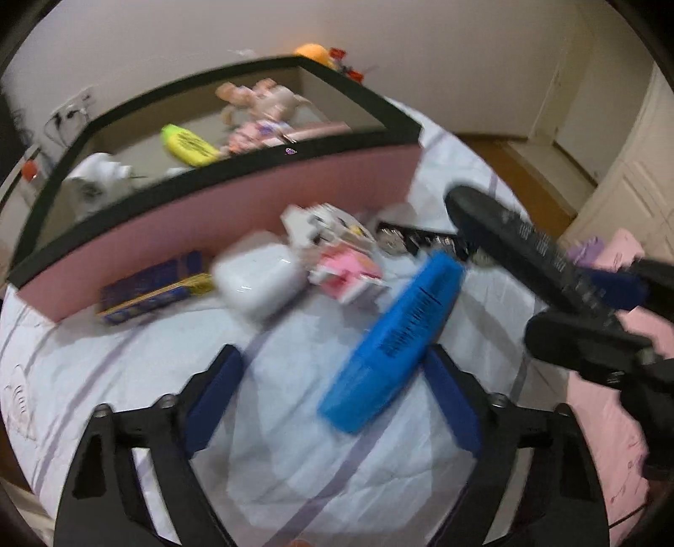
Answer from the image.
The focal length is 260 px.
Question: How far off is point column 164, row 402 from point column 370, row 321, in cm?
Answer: 9.5

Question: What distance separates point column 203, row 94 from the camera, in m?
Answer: 0.218

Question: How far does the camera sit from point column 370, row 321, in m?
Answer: 0.122

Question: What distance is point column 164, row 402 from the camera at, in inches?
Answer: 2.6

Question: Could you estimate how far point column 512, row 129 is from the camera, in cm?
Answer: 173.2

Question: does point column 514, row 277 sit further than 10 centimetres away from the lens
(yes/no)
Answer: no

